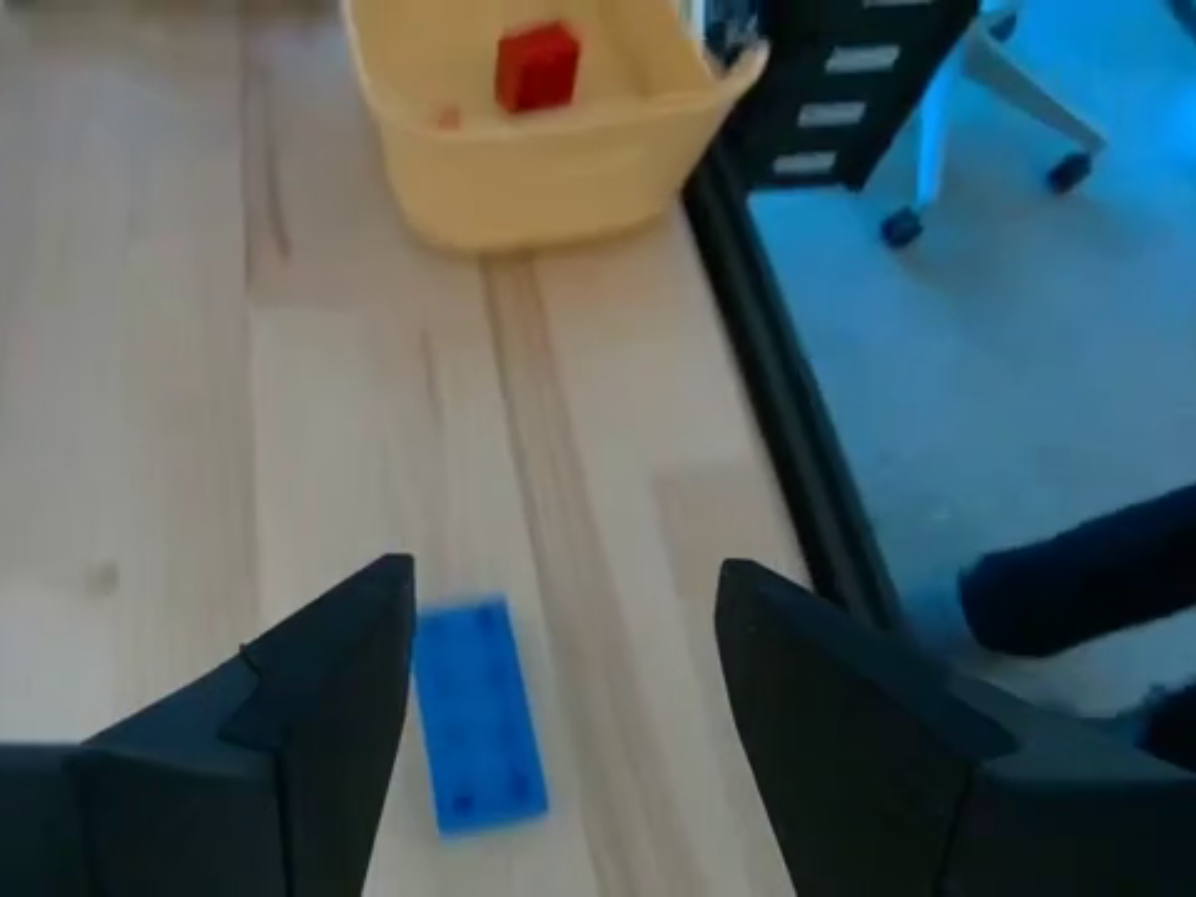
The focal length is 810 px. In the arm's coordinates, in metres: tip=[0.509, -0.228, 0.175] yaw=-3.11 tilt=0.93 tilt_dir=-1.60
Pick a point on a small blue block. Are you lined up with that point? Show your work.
Small blue block: at (482, 746)
Going straight down, the gripper lands at: (481, 796)
Error right in the picture ≈ 0.000 m
Error up in the picture ≈ 0.013 m
Picture right, in the arm's axes = (cos(yaw), sin(yaw)) = (cos(-3.11), sin(-3.11)) = (-1.000, -0.032)
Picture up, in the arm's axes = (-sin(yaw), cos(yaw)) = (0.032, -1.000)
Move = error right * picture right + error up * picture up = 0.000 * (-1.000, -0.032) + 0.013 * (0.032, -1.000) = (0.000, -0.013) m
Goal = tip + move = (0.509, -0.228) + (0.000, -0.013) = (0.509, -0.241) m
Distance to move = sqrt(0.000^2 + (-0.013)^2) = 0.013 m
Lined up (within 0.02 m)? 0.013 < 0.02, so yes
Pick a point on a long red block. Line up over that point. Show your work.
Long red block: at (536, 61)
Going straight down, the gripper lands at: (481, 796)
Error right in the picture ≈ 0.019 m
Error up in the picture ≈ 0.293 m
Picture right, in the arm's axes = (cos(yaw), sin(yaw)) = (cos(-3.11), sin(-3.11)) = (-1.000, -0.032)
Picture up, in the arm's axes = (-sin(yaw), cos(yaw)) = (0.032, -1.000)
Move = error right * picture right + error up * picture up = 0.019 * (-1.000, -0.032) + 0.293 * (0.032, -1.000) = (-0.010, -0.294) m
Goal = tip + move = (0.509, -0.228) + (-0.010, -0.294) = (0.499, -0.522) m
Distance to move = sqrt((-0.010)^2 + (-0.294)^2) = 0.294 m
Already lined up (within 0.02 m)? 0.294 >= 0.02, so no
